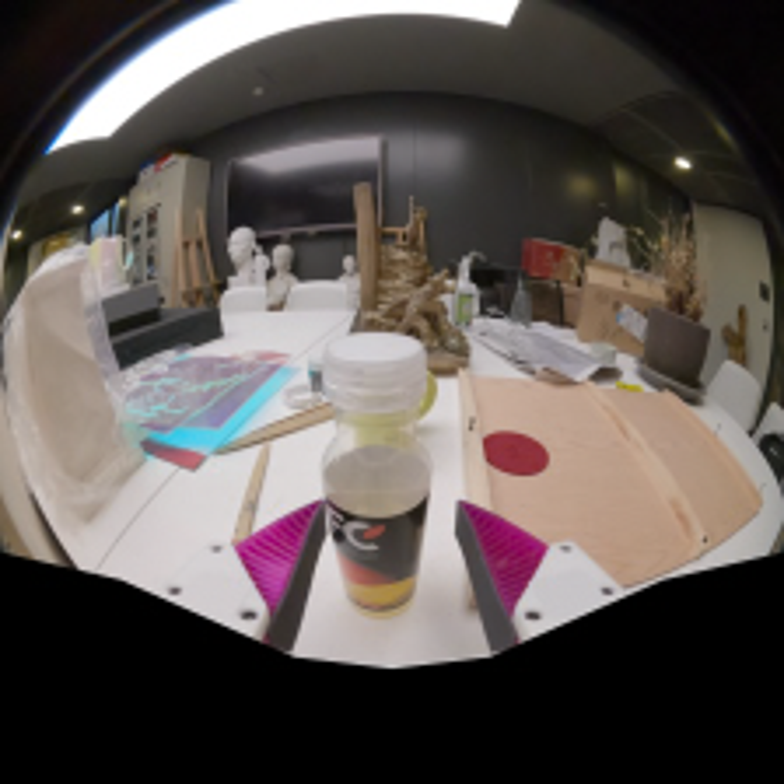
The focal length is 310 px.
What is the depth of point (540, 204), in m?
2.053
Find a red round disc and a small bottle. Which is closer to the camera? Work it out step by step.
Red round disc: pixel (509, 453), depth ≈ 35.3 cm
Small bottle: pixel (376, 470), depth ≈ 11.8 cm
Compare the depths: 11.8 < 35.3
Answer: small bottle
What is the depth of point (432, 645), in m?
0.151
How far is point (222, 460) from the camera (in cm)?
33.0
